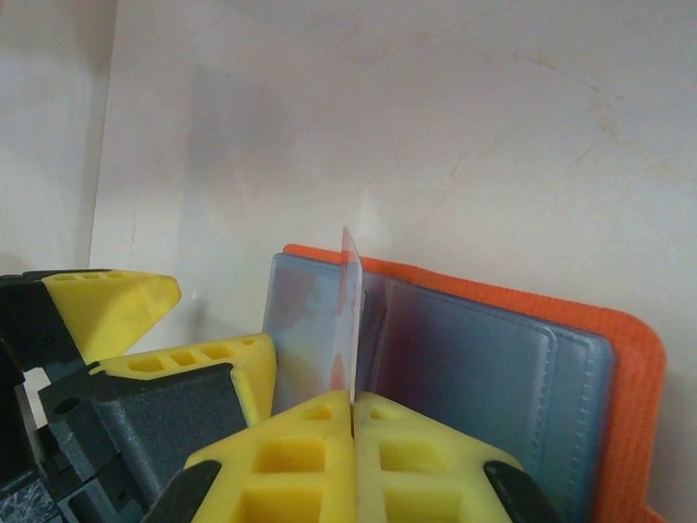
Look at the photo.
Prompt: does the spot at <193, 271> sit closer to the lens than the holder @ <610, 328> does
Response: No.

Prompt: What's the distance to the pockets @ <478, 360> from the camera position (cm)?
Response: Approx. 10.8 centimetres.

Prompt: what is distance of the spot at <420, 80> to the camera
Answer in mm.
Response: Approx. 137 millimetres.

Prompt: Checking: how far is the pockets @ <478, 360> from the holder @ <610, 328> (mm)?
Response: Approx. 31 millimetres.

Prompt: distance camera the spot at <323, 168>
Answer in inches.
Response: Approx. 6.8 inches.

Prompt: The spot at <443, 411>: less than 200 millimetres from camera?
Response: Yes.

